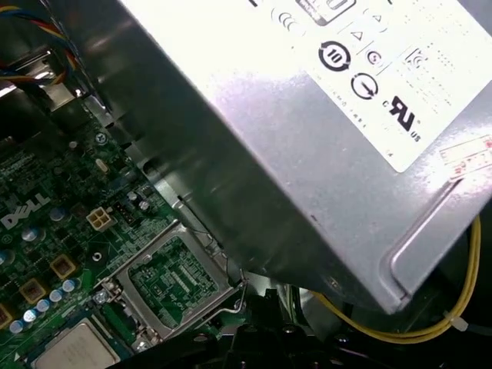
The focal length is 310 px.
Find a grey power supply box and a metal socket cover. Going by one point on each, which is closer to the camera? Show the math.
Grey power supply box: pixel (307, 138), depth ≈ 5.4 cm
Metal socket cover: pixel (173, 285), depth ≈ 17.7 cm
Comparison: 5.4 < 17.7
Closer to the camera: grey power supply box
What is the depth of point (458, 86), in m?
0.063
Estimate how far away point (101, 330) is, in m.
0.162
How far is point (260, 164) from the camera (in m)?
0.052
